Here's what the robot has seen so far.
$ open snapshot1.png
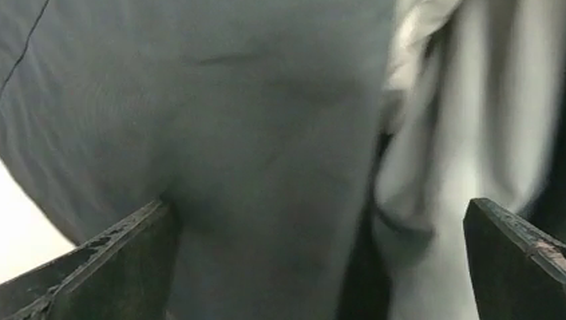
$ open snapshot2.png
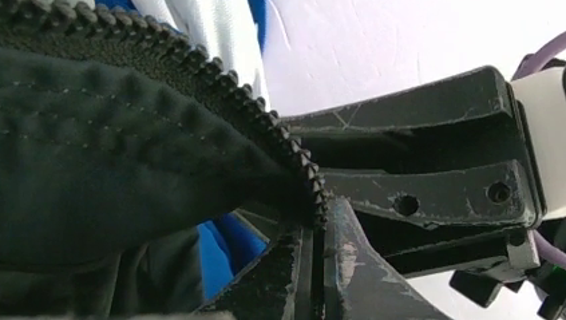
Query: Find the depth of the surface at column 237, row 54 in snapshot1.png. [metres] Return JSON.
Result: {"answer_m": 0.127}
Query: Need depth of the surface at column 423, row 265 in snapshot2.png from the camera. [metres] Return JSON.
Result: {"answer_m": 0.223}
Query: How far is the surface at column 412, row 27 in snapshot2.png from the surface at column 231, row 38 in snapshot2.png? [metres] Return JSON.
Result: {"answer_m": 0.195}
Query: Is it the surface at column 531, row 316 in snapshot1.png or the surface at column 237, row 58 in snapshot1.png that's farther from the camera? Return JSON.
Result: {"answer": "surface at column 237, row 58 in snapshot1.png"}
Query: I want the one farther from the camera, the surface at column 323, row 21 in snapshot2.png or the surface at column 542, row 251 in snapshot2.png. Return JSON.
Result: {"answer": "surface at column 323, row 21 in snapshot2.png"}
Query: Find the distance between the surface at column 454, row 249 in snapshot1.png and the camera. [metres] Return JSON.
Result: {"answer_m": 0.164}
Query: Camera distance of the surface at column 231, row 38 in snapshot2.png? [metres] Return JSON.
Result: {"answer_m": 0.466}
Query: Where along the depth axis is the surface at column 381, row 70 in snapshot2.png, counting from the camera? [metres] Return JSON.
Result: {"answer_m": 0.567}
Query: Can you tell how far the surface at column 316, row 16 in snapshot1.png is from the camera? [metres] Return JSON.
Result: {"answer_m": 0.116}
